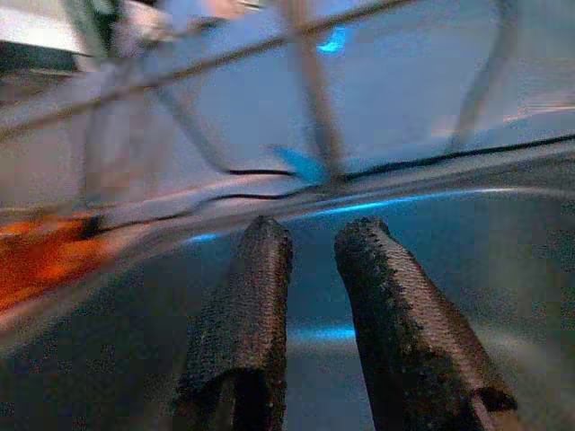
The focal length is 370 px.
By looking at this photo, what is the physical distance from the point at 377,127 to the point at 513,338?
0.270m

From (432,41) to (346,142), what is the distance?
14.5 centimetres

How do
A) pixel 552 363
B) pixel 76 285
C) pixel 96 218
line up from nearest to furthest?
pixel 552 363, pixel 76 285, pixel 96 218

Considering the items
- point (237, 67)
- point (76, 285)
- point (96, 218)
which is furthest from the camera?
point (96, 218)

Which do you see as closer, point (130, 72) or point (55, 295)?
point (55, 295)

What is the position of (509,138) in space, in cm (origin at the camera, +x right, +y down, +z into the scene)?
(25.3, -8.3, 40.6)

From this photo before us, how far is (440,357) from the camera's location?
5.8 cm

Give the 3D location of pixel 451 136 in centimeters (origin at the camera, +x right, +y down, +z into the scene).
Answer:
(19.5, -8.9, 42.5)

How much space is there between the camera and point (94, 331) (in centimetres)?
34.9

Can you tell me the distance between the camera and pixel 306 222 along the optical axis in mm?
412

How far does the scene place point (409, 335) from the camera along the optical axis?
62 mm

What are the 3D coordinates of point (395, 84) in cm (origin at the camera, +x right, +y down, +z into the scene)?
(12.7, -14.8, 41.8)

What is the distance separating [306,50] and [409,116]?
0.473ft

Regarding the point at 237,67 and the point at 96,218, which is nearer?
the point at 237,67

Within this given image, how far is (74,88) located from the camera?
0.509 meters

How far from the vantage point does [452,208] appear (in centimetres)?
36.0

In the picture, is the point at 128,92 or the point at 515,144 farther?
the point at 128,92

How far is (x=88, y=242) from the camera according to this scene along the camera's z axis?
43.0 centimetres

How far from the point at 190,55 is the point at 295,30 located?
14.9 cm

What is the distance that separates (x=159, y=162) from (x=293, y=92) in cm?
22.7

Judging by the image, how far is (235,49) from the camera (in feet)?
1.446

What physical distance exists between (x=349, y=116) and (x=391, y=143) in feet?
0.205

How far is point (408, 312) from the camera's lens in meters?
0.064
